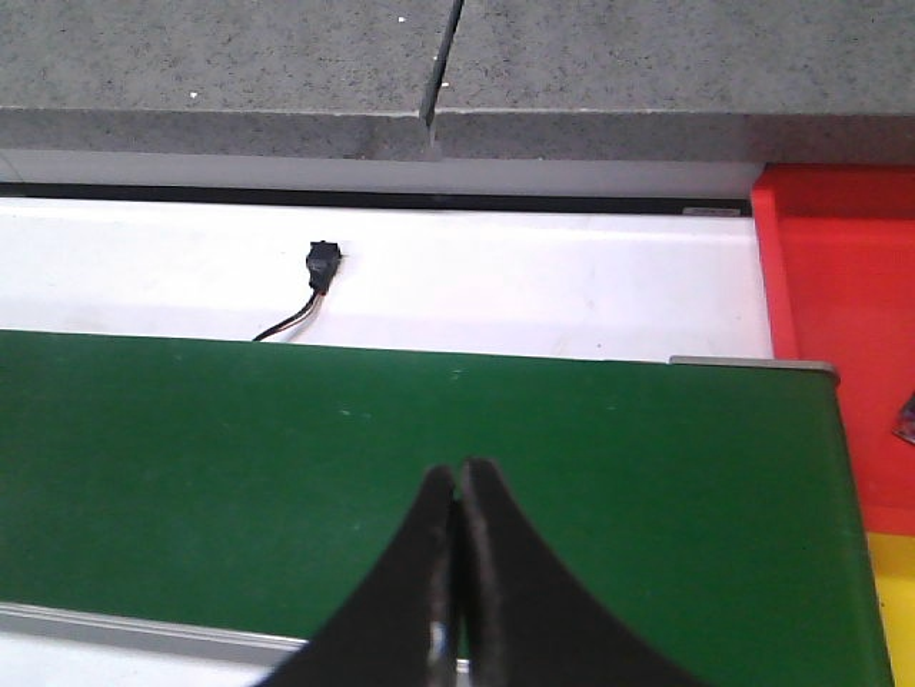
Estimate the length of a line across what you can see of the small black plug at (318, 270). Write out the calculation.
Real size ≈ 3.7 cm
Edge pixels: (311, 288), (330, 243)
Size in the image = √((330 - 311)² + (288 - 243)²) = 49 px
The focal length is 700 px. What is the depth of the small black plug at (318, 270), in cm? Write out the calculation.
Depth = focal length × real size / size in the image = 700 × 3.7 / 49 = 52.9 cm
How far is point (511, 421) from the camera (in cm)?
34.7
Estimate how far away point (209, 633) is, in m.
0.307
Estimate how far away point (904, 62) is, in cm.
43.7
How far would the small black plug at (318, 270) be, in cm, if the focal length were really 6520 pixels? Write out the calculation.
Depth = focal length × real size / size in the image = 6520 × 3.7 / 49 = 492.3 cm
